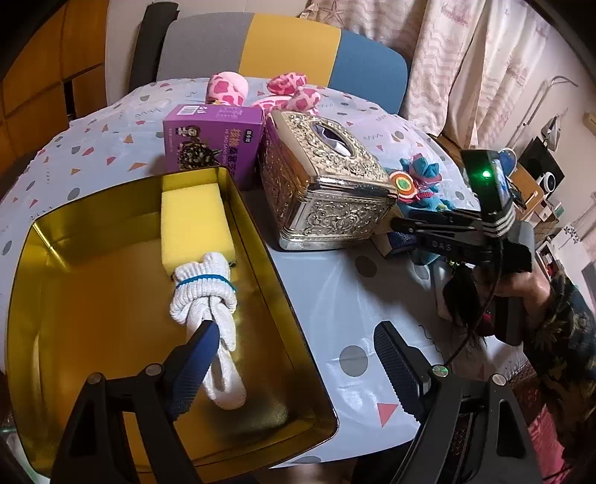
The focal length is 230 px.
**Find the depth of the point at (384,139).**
52.9 cm

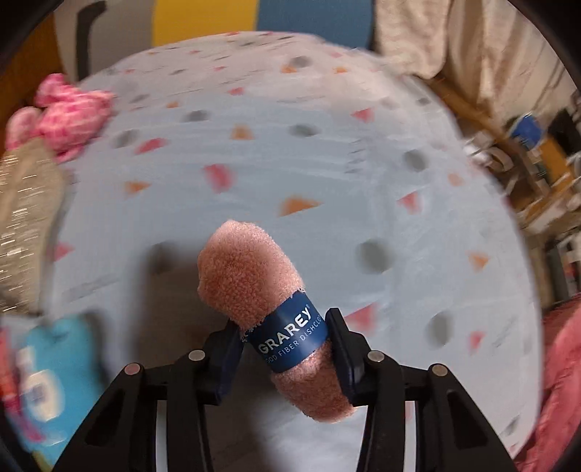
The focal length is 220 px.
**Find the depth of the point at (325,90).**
24.9 cm

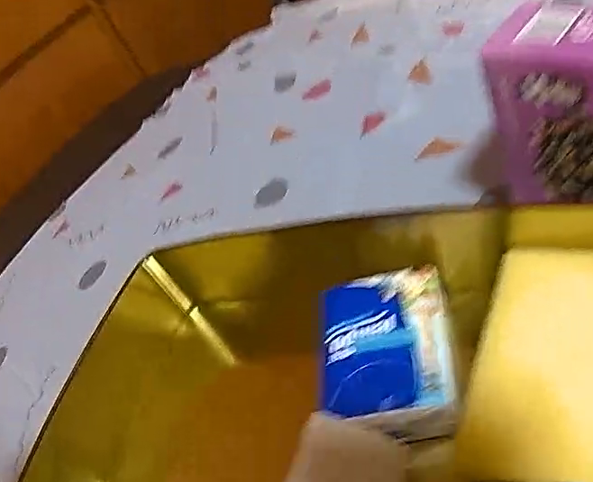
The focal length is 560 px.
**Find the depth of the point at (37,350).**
41.6 cm

